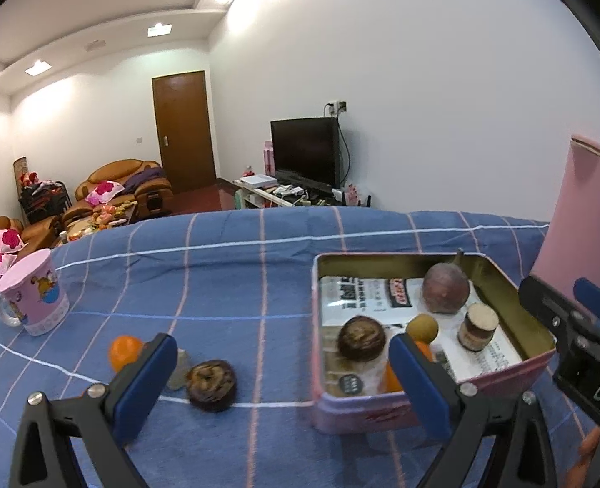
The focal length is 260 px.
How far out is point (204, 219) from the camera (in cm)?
30.1

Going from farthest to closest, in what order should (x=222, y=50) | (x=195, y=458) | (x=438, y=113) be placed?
1. (x=222, y=50)
2. (x=438, y=113)
3. (x=195, y=458)

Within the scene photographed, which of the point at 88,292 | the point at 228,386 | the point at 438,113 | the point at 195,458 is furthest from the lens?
the point at 438,113

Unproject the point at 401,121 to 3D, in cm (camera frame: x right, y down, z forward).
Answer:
(53.1, -64.2, 114.6)

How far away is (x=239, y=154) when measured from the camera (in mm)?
3202

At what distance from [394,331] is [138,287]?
28.8 cm

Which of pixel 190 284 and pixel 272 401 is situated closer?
pixel 272 401

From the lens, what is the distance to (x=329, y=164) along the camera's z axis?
1.531 metres

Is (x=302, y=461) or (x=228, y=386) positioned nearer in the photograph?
(x=302, y=461)

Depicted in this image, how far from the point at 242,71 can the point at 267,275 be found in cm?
307.3

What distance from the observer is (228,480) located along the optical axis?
0.096 m

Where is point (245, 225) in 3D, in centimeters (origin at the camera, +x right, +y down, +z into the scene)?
(-6.3, -2.3, 29.3)

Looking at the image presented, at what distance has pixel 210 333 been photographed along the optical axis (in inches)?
8.34

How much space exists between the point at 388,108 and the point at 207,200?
2.883 metres

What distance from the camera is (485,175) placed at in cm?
84.4

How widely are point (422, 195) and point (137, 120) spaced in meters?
4.047

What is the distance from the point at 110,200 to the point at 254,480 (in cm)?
338.4

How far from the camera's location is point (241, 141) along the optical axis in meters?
3.011

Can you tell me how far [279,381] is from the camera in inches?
6.66

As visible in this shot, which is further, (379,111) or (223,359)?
(379,111)

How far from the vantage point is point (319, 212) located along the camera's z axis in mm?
303

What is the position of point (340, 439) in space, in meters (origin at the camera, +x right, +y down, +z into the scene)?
(0.028, 0.122, 0.125)

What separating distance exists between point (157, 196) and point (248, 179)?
1.430 m
